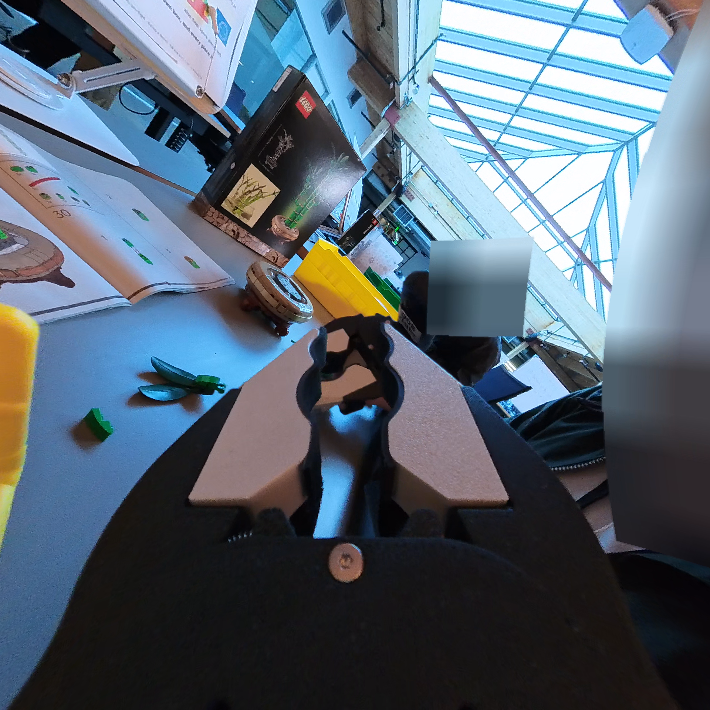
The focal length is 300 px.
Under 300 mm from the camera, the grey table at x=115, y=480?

yes

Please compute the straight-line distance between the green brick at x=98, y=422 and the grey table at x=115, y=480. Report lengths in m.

Best guess: 0.031 m.

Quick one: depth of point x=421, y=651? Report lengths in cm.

Close to 4.1 cm.

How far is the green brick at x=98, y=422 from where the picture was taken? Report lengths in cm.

15.4 cm from the camera.

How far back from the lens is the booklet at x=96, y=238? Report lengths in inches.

It's roughly 9.5 in from the lens.

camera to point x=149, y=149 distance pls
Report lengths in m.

0.539 m, roughly.

